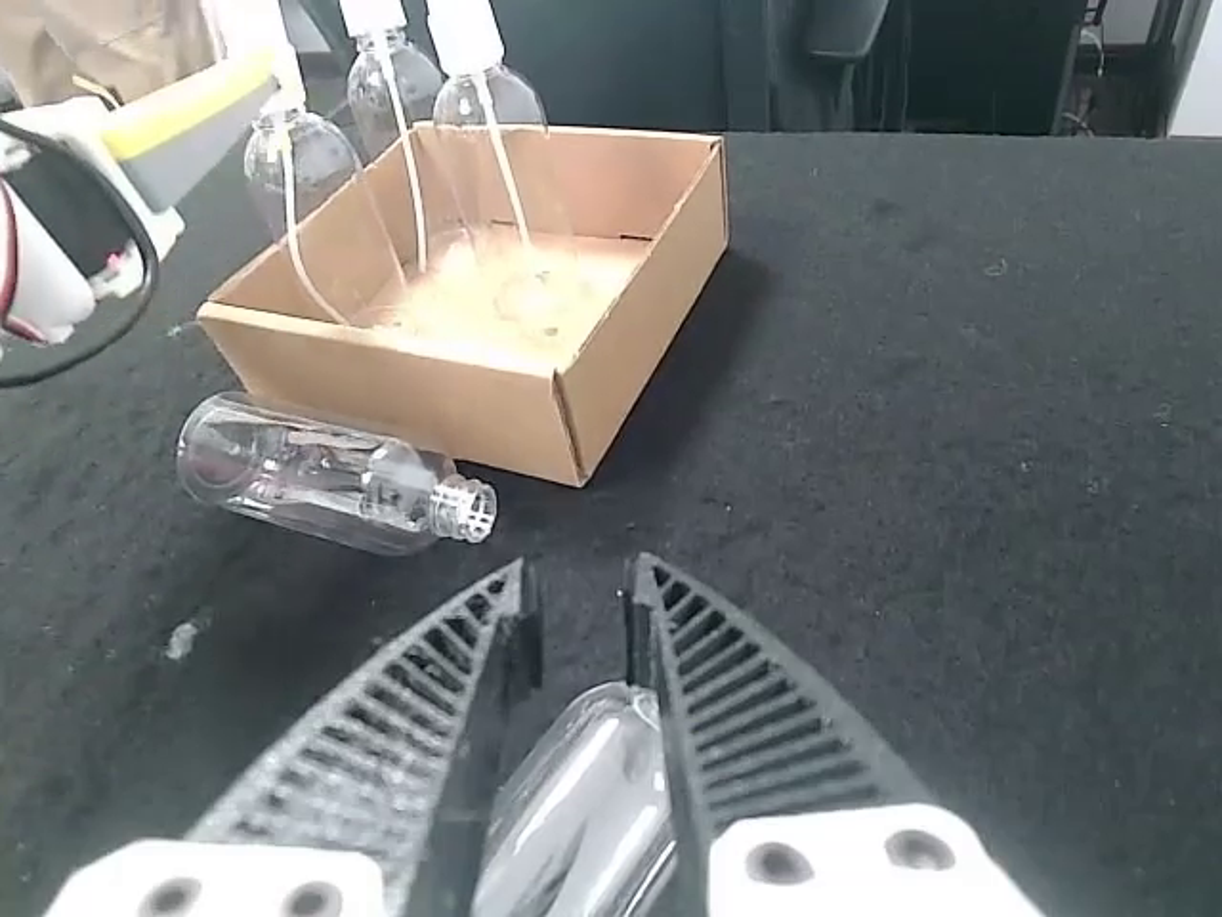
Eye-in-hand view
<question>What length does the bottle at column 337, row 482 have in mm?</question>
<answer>approx. 107 millimeters</answer>
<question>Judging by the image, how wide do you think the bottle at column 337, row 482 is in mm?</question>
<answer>approx. 36 millimeters</answer>
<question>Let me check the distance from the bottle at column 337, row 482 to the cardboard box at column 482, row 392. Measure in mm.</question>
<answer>approx. 52 millimeters</answer>
